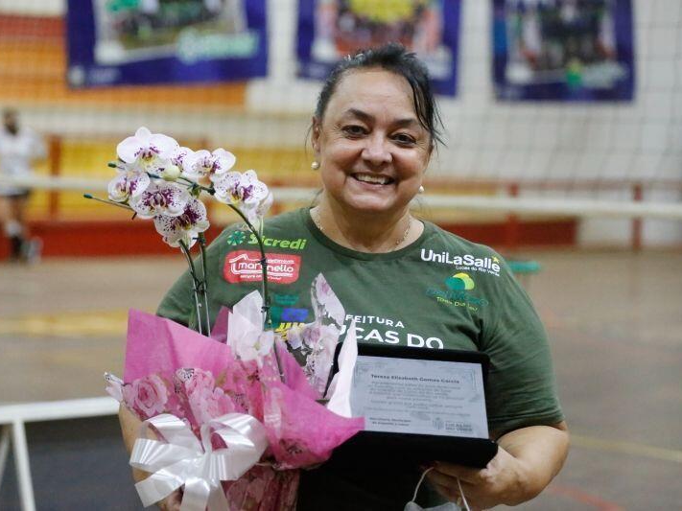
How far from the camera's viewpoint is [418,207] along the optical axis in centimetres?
286

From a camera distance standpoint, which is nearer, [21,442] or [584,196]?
[21,442]

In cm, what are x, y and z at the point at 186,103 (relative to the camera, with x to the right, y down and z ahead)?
(-224, -222, 1617)

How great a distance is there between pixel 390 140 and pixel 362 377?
551 millimetres

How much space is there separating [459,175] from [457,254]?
45.0ft

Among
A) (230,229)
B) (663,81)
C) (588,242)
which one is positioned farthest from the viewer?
(588,242)

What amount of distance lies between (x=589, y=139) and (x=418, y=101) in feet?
44.5

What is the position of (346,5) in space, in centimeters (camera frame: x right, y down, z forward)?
(5, -204, 908)

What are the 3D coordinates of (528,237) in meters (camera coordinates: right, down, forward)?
(2.82, -0.27, 16.84)

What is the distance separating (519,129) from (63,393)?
387 inches

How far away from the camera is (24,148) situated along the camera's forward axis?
13.6 metres

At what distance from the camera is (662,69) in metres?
14.8

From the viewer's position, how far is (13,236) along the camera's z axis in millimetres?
13884

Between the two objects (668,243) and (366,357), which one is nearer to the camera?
(366,357)

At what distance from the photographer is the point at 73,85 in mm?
8847

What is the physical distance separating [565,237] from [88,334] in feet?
33.7

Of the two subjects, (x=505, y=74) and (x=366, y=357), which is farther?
(x=505, y=74)

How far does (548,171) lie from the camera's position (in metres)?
16.2

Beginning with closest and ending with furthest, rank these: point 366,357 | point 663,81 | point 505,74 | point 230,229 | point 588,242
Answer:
point 366,357 < point 230,229 < point 505,74 < point 663,81 < point 588,242

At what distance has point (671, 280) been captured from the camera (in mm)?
13327

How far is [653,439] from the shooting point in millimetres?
5968

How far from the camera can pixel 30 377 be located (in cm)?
714

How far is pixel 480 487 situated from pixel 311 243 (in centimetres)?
65
